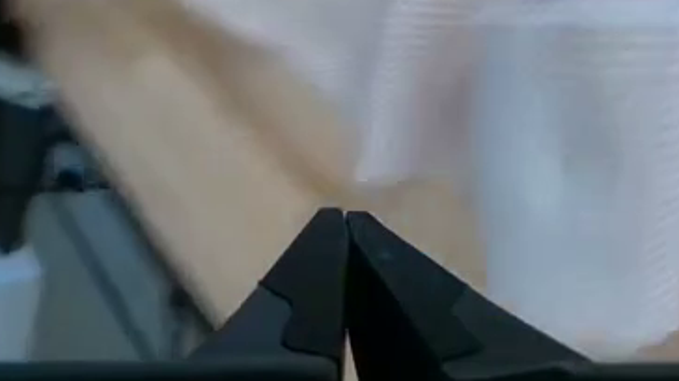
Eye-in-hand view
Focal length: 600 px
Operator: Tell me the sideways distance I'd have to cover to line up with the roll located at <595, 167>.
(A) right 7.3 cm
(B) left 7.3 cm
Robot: (A) right 7.3 cm
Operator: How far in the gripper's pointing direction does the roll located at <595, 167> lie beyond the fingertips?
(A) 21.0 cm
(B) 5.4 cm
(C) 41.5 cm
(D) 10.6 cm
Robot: (B) 5.4 cm
